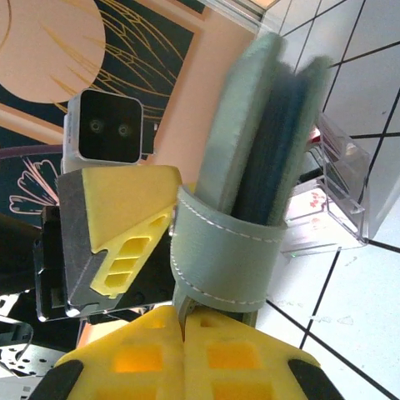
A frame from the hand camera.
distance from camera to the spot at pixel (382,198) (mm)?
Roughly 299 mm.

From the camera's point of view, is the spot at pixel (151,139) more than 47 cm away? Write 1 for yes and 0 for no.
0

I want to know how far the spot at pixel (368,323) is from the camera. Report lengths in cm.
About 27.2 cm.

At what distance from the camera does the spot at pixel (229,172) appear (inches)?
The camera is 3.1 in from the spot at pixel (229,172).

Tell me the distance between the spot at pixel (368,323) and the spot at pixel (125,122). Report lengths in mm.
I'd say 244 mm.

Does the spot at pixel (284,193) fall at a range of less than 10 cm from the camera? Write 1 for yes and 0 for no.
1

